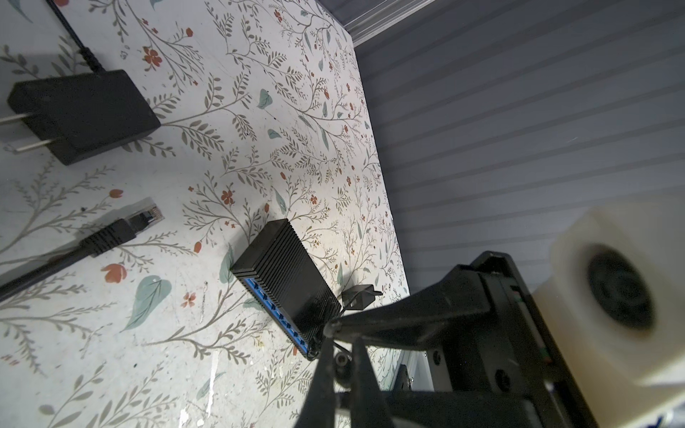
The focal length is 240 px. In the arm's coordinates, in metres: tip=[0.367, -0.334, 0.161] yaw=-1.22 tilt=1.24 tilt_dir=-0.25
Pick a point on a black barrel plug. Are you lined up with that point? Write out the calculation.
Black barrel plug: pixel (341, 360)
Where the gripper would land if lowered vertically: (157, 346)
Error right in the image ≈ -0.005 m, ignoring height (the point only appears right of the landing spot because of the viewpoint)
Error up in the image ≈ -0.002 m
Image right, in the arm's axes = (cos(yaw), sin(yaw)) = (cos(-1.22), sin(-1.22)) = (0.344, -0.939)
Image up, in the arm's axes = (-sin(yaw), cos(yaw)) = (0.939, 0.344)
Move = error right × image right + error up × image up = -0.005 × (0.344, -0.939) + (-0.002) × (0.939, 0.344) = (-0.004, 0.004) m
Target = tip + move = (0.367, -0.334) + (-0.004, 0.004) = (0.363, -0.330) m
Length of the move = √((-0.004)² + 0.004²) = 0.006 m
Lined up (within 0.02 m)? 0.006 < 0.02, so yes
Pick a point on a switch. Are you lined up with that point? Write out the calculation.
Switch: pixel (285, 274)
Where the gripper would land if lowered vertically: (157, 346)
Error right in the image ≈ 0.085 m
Error up in the image ≈ 0.056 m
Image right, in the arm's axes = (cos(yaw), sin(yaw)) = (cos(-1.22), sin(-1.22)) = (0.344, -0.939)
Image up, in the arm's axes = (-sin(yaw), cos(yaw)) = (0.939, 0.344)
Move = error right × image right + error up × image up = 0.085 × (0.344, -0.939) + 0.056 × (0.939, 0.344) = (0.082, -0.061) m
Target = tip + move = (0.367, -0.334) + (0.082, -0.061) = (0.449, -0.395) m
Length of the move = √(0.082² + (-0.061)²) = 0.102 m
Lined up (within 0.02 m)? 0.102 ≥ 0.02, so no
